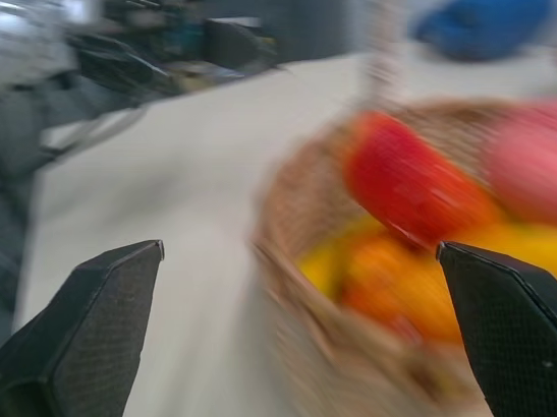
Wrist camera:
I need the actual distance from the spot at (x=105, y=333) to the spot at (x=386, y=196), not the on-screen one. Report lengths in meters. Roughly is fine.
About 0.15 m
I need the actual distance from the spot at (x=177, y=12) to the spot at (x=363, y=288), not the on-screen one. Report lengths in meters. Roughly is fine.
About 0.21 m
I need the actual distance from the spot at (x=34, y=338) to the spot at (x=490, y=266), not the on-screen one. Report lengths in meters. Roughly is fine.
About 0.08 m
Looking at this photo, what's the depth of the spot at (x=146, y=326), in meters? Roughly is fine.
About 0.09 m
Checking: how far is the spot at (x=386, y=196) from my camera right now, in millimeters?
About 194 mm
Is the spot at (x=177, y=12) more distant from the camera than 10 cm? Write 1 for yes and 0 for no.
1
